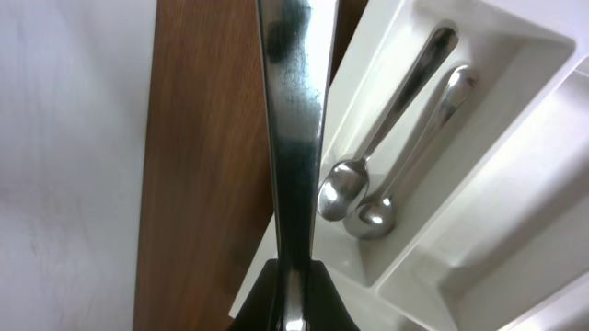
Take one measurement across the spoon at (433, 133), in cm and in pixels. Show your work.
True span ≈ 18.3 cm
Endpoints: (358, 237), (477, 75)
Span in the image = √((477 − 358)² + (237 − 75)²) = 201 px
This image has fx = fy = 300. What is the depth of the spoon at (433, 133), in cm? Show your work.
Depth = focal length × true span / span in the image = 300 × 18.3 / 201 = 27.3 cm
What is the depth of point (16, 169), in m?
0.266
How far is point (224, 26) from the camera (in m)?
0.287
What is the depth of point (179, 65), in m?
0.327
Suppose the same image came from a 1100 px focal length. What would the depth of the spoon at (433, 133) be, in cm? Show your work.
Depth = focal length × true span / span in the image = 1100 × 18.3 / 201 = 100.1 cm
